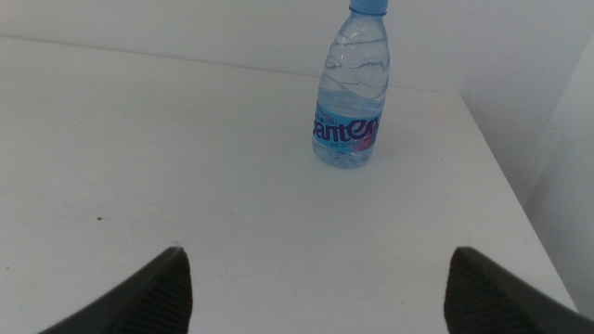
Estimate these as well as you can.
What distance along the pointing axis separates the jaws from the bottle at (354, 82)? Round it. 29 centimeters.
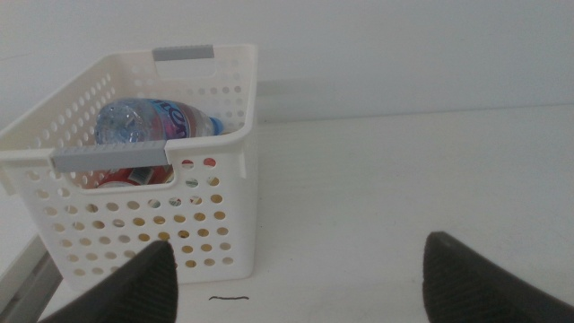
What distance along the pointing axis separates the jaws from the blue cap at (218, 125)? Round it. 37 centimeters.
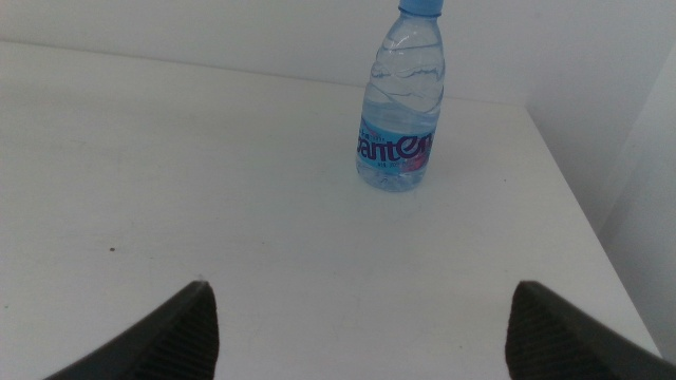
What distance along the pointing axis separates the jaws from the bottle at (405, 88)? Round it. 29 centimeters.
